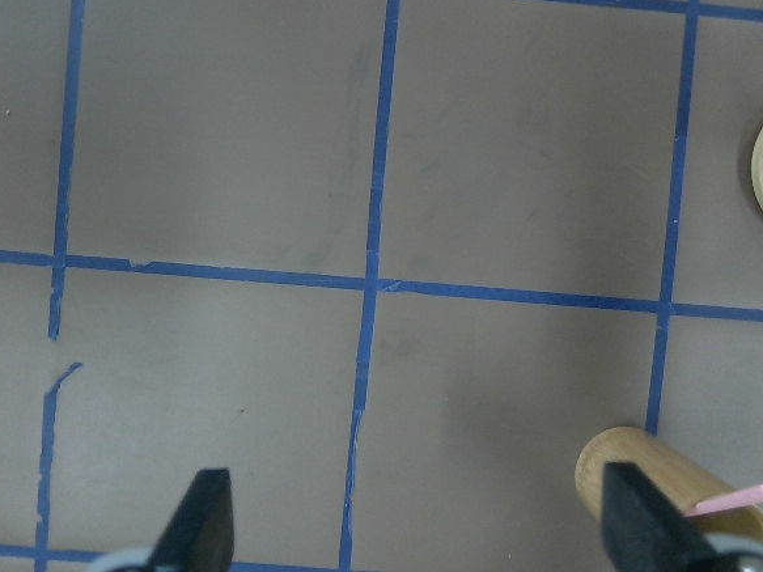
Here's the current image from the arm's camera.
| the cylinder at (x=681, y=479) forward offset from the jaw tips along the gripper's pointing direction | 22 cm. |
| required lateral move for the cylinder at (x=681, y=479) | Right. |
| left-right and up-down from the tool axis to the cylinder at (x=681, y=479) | 19 cm right / 11 cm down. |
